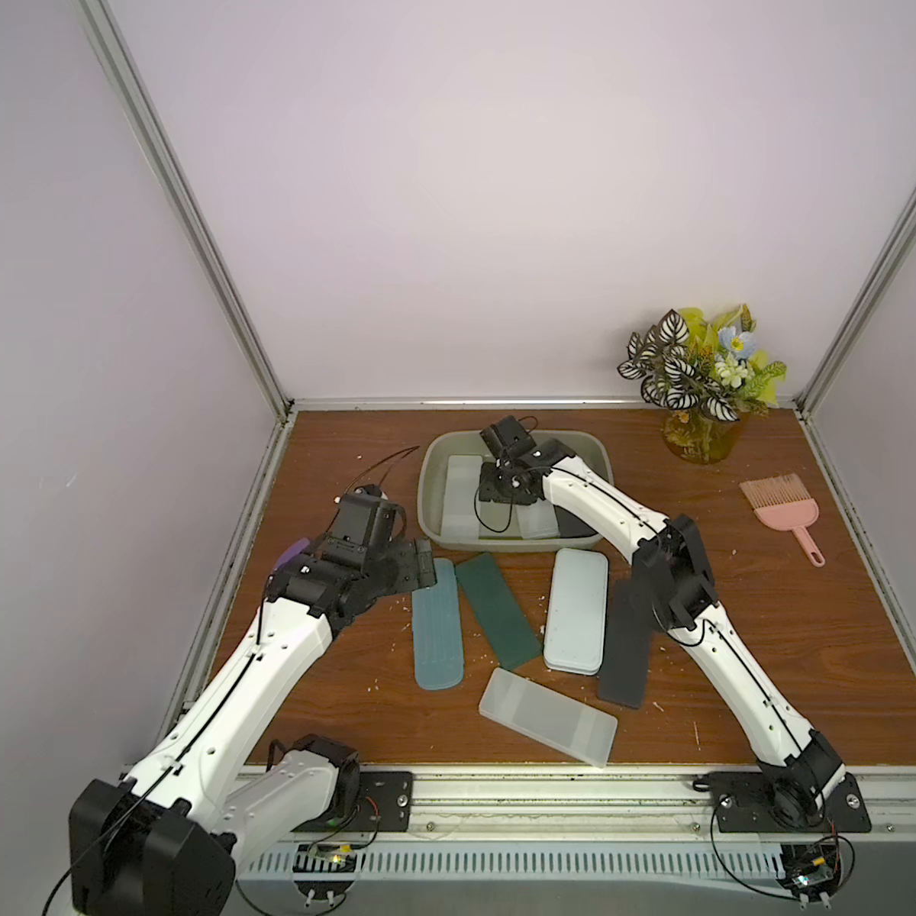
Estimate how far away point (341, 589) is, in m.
0.54
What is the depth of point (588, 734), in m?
0.79
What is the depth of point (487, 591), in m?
0.93
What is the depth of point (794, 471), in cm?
109.8
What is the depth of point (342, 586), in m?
0.54
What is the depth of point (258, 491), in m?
1.16
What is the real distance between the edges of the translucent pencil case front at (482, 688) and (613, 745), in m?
0.20
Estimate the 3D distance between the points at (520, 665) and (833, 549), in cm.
60.4
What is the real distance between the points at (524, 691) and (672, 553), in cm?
31.8
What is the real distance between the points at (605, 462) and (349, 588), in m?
0.61
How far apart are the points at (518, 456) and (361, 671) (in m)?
0.42
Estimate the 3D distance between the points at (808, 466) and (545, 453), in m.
0.65
